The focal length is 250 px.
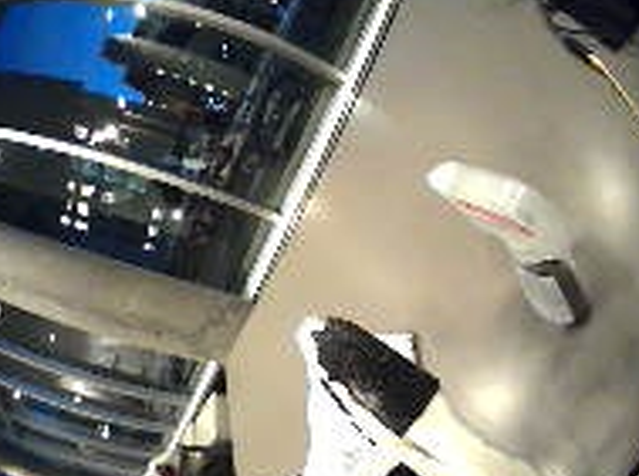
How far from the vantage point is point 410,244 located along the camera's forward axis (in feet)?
1.55

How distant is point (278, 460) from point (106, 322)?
1553 mm

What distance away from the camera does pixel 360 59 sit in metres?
1.84

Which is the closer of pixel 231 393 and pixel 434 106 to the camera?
pixel 434 106

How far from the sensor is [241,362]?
0.87 metres

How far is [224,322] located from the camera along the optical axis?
5.658 feet

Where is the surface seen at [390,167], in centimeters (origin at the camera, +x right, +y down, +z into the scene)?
(16.7, -16.3, 59.8)

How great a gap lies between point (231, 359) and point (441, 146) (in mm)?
1044

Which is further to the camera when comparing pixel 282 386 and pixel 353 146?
pixel 353 146

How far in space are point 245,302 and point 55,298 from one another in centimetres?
144.5

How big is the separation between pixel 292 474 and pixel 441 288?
49.4 cm

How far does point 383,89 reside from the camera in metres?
0.73

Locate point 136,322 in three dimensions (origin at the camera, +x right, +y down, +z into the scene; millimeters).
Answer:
(-1207, 559, 1365)

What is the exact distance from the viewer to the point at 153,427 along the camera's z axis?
2.67 metres

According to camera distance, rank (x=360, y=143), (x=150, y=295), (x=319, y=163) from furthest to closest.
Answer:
(x=319, y=163) > (x=150, y=295) > (x=360, y=143)

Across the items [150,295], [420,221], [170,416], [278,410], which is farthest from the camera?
[170,416]

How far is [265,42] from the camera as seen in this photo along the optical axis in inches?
67.09

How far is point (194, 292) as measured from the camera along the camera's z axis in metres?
1.71

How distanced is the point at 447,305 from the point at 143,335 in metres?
1.82

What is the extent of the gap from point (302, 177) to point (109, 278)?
1593mm

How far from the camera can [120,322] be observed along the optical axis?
1.30 meters

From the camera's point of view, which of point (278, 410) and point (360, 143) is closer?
point (278, 410)

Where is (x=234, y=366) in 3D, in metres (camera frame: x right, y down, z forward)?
(-0.323, 0.521, 0.913)
